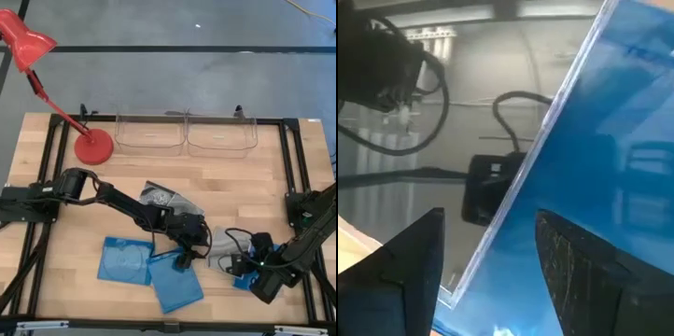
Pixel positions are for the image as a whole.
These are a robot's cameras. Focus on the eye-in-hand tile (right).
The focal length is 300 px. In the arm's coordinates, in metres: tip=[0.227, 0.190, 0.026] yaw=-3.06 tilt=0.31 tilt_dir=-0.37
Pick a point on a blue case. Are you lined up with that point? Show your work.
Blue case: pixel (653, 140)
Going straight down, the gripper lands at: (506, 194)
Error right in the picture: about 0.056 m
Error up in the picture: about 0.026 m
Picture right, in the arm's axes = (cos(yaw), sin(yaw)) = (cos(-3.06), sin(-3.06)) = (-0.997, -0.082)
Picture up, in the arm's axes = (-sin(yaw), cos(yaw)) = (0.082, -0.997)
Move = error right * picture right + error up * picture up = 0.056 * (-0.997, -0.082) + 0.026 * (0.082, -0.997) = (-0.054, -0.031) m
Target = tip + move = (0.227, 0.190) + (-0.054, -0.031) = (0.173, 0.159) m
Distance to move = sqrt((-0.054)^2 + (-0.031)^2) = 0.062 m
Lined up (within 0.02 m)? 0.062 >= 0.02, so no
